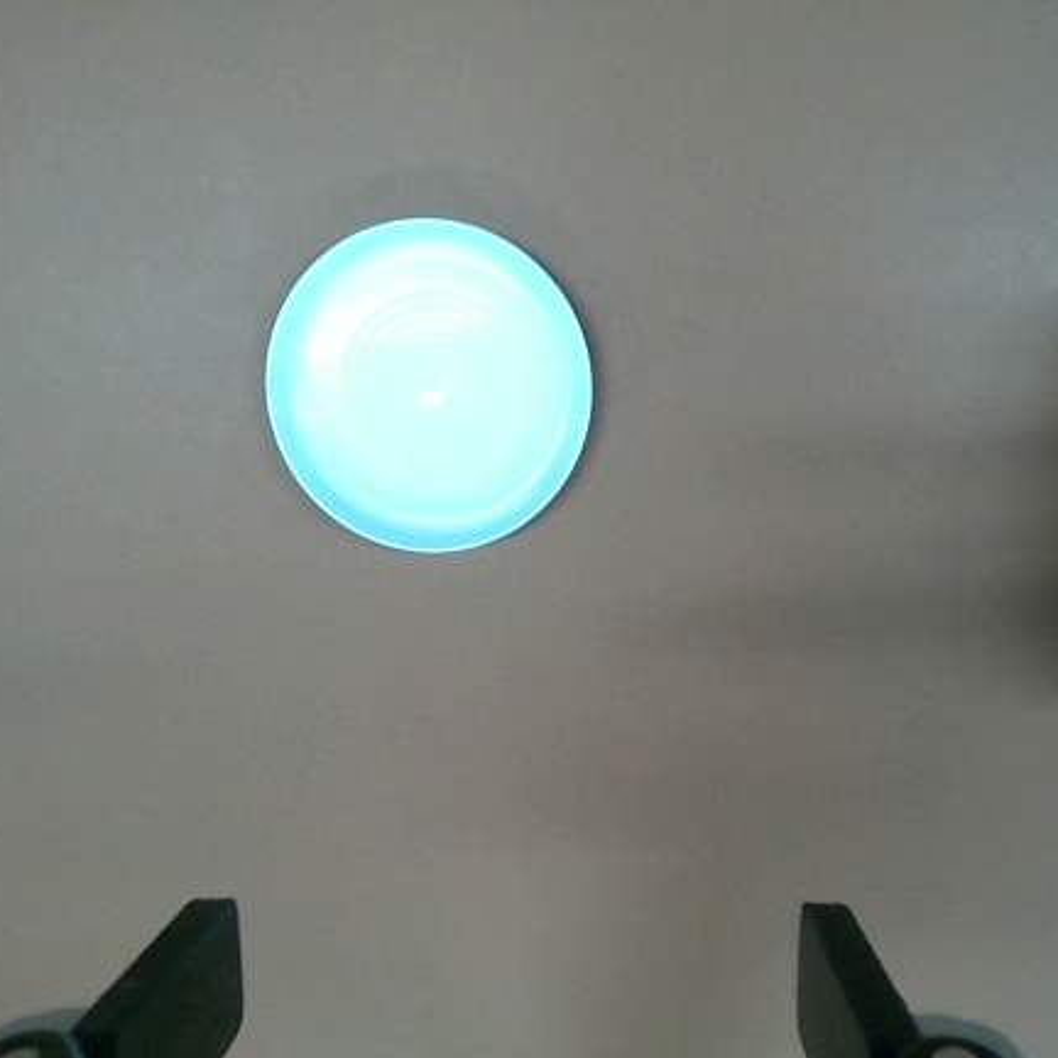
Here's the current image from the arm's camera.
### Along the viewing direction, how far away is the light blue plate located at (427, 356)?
54.3 centimetres

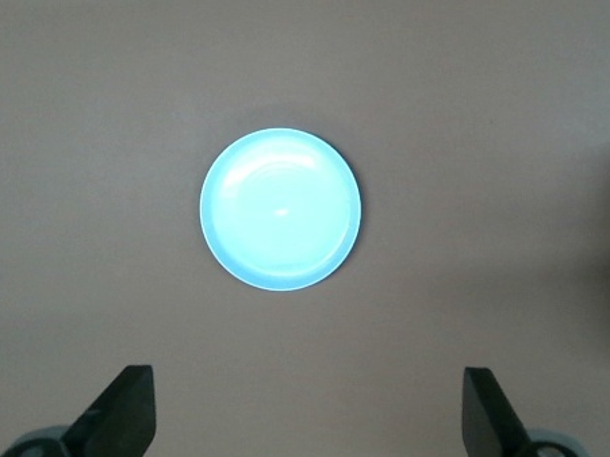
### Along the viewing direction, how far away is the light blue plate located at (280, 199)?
60.7 centimetres

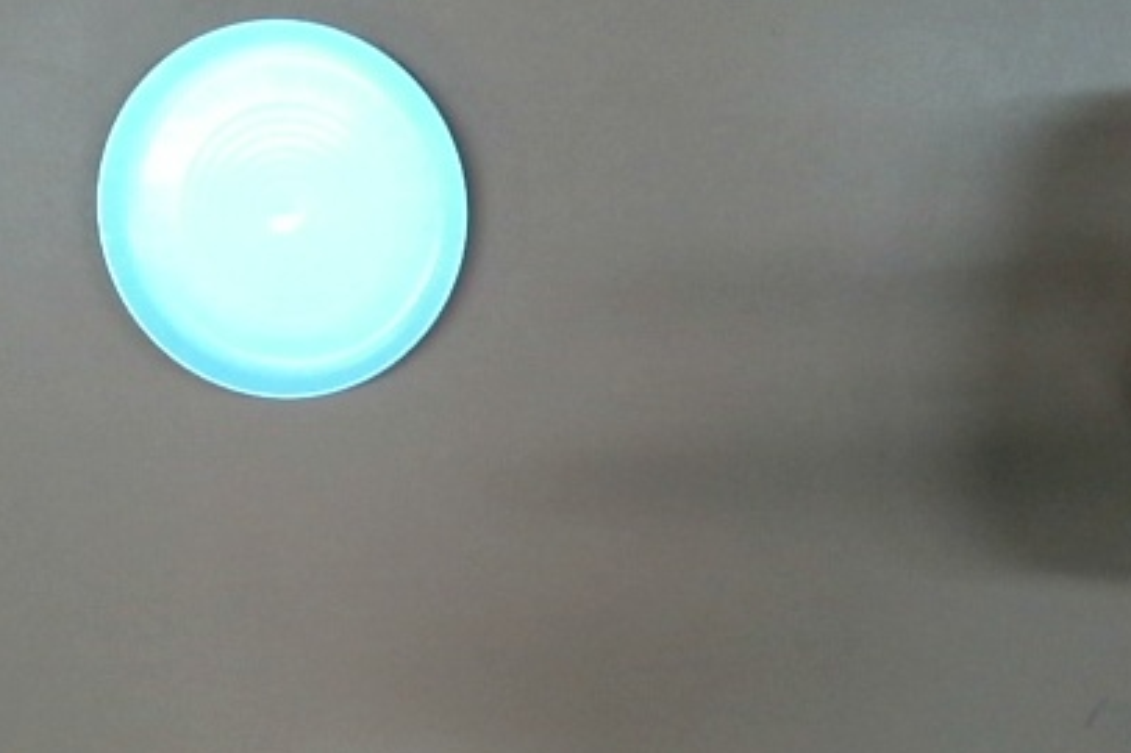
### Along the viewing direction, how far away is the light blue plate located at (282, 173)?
54.2 centimetres

